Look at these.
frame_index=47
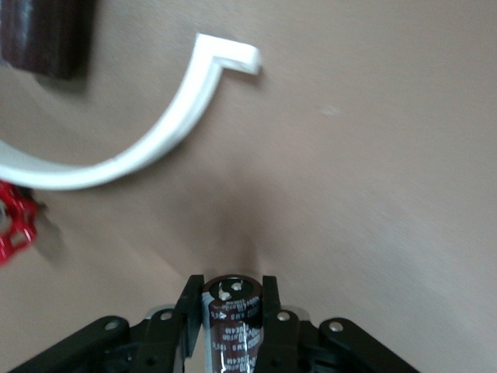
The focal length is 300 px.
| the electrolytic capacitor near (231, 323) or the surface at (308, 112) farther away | The surface at (308, 112) |
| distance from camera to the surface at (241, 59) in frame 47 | 5 in |
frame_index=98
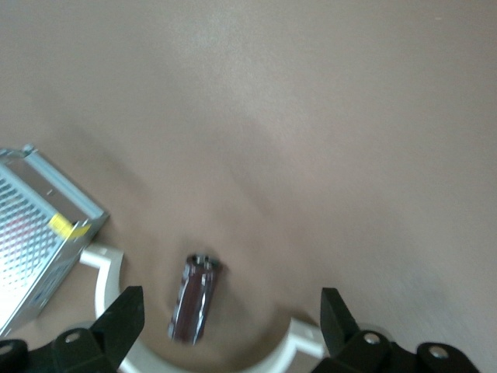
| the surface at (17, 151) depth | 10 in |
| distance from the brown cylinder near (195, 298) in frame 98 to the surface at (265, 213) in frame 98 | 3 in |
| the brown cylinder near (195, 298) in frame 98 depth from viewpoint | 9 in |
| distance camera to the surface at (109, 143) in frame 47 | 6 in |
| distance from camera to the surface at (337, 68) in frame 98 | 9 in |
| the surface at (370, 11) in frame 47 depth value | 6 in |
